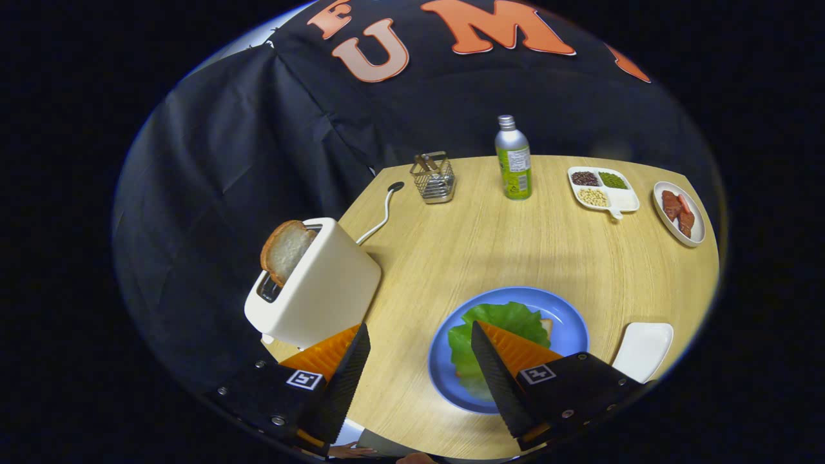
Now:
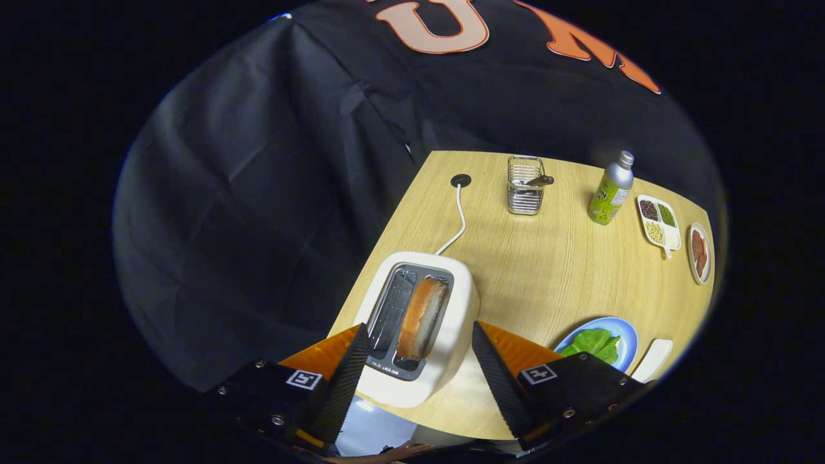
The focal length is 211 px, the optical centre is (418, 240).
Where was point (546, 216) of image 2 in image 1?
[460, 202]
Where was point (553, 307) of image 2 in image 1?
[453, 282]
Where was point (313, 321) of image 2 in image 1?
hidden
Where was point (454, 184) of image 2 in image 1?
[389, 190]
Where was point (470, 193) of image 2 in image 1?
[400, 194]
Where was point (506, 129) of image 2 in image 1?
[445, 141]
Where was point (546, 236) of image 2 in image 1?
[454, 218]
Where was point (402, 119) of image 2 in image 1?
[364, 144]
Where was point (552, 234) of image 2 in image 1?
[461, 215]
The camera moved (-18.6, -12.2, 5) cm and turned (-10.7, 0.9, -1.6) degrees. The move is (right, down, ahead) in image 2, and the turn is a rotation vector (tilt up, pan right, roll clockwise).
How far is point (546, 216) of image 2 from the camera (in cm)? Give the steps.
In image 1: (460, 202)
Lens distortion: too large to triangulate
Estimated depth ≈ 39.4 cm
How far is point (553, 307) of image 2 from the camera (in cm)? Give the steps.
In image 1: (453, 282)
Lens distortion: too large to triangulate
Estimated depth ≈ 29.6 cm
